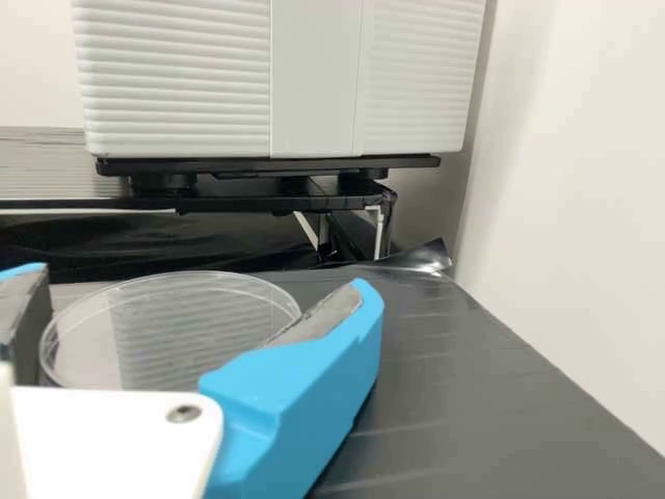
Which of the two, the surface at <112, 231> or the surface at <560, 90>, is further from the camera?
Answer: The surface at <112, 231>
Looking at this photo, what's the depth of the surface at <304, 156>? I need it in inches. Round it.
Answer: 15 inches
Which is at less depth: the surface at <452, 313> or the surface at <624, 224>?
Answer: The surface at <452, 313>
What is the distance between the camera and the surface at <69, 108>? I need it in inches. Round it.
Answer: 42 inches
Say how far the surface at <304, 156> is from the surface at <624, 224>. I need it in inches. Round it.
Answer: 9 inches
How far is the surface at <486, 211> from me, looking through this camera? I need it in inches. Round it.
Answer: 18 inches
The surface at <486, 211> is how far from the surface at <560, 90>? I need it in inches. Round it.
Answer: 5 inches
